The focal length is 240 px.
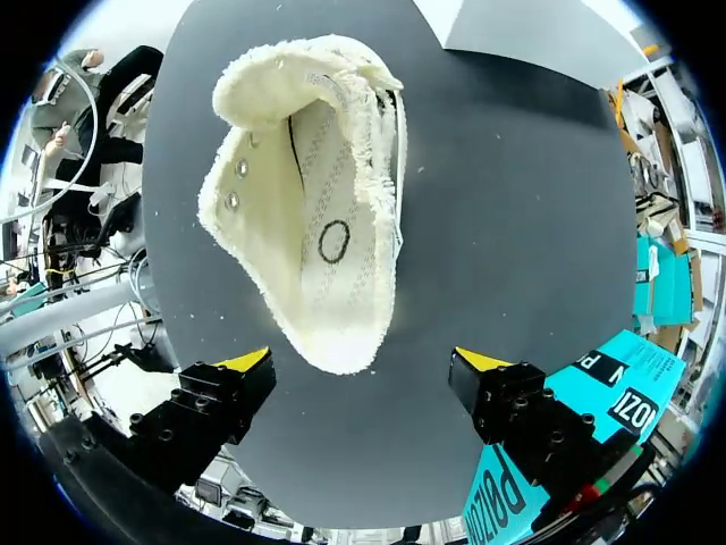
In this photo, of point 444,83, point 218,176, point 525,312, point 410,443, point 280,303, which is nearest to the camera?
point 218,176

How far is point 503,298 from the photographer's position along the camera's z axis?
0.634ft

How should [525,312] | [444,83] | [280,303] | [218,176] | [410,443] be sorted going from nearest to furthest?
1. [218,176]
2. [280,303]
3. [444,83]
4. [525,312]
5. [410,443]

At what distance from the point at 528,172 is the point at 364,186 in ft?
0.62

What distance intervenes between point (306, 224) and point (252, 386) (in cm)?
12.4

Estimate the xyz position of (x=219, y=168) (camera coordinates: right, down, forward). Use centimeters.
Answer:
(-6.4, -4.5, 8.5)

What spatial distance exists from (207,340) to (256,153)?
7.87 inches

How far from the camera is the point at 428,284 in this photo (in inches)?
7.58

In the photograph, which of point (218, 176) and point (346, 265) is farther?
point (346, 265)

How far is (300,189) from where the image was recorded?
0.17 m

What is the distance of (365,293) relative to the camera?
7.20 inches

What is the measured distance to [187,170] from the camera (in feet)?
0.59

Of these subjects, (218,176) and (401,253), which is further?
(401,253)

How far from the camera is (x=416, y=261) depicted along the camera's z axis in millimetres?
190

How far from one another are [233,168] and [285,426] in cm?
26.4

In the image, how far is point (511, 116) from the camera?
0.543 ft

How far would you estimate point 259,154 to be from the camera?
11.3 cm

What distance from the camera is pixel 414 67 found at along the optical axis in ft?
0.53

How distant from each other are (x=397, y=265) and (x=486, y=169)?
116 millimetres

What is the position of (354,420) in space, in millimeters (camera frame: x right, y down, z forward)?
(-11, 159, 217)

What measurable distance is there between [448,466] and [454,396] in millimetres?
144

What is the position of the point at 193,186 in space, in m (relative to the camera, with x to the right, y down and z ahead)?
(-0.169, -0.082, 0.182)
